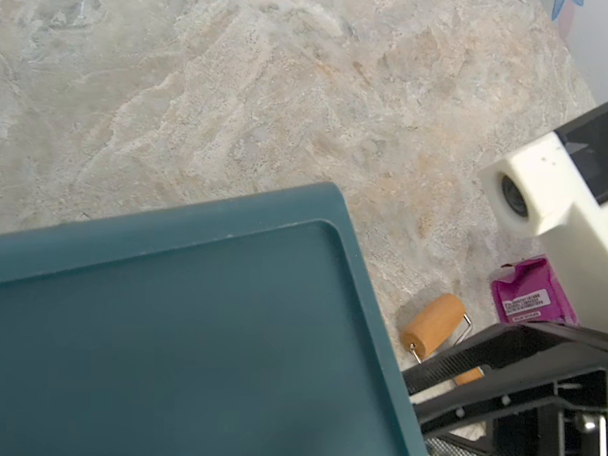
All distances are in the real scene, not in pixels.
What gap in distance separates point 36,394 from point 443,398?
0.127 m

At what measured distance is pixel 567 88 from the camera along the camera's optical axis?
0.605m

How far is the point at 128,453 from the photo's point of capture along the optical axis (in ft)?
0.327

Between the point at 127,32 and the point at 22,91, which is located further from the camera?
the point at 127,32

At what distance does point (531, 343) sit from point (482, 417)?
0.056m

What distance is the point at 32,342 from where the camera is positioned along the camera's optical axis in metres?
0.100

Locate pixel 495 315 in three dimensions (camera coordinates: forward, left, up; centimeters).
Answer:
(43.3, -18.5, -8.0)

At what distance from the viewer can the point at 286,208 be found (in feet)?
0.434

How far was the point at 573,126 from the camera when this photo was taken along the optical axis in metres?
0.163

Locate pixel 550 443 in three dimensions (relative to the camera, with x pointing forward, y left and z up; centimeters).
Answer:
(15.4, -8.6, -7.0)

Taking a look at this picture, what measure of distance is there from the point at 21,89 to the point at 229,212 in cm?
30.2

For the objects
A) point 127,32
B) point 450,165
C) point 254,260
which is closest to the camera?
point 254,260

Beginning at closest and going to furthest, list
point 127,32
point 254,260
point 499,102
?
point 254,260 → point 127,32 → point 499,102

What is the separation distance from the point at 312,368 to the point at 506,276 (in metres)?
0.383

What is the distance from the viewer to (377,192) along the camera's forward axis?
1.402ft

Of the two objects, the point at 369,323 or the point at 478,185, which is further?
the point at 478,185

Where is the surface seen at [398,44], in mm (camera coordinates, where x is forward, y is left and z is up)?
(510, -106, 193)

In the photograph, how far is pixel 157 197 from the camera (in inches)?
13.67

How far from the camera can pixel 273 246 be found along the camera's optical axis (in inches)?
5.10

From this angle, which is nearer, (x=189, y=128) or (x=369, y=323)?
(x=369, y=323)

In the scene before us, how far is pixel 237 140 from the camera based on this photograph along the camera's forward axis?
39.2 cm

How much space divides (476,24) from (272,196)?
0.550 m
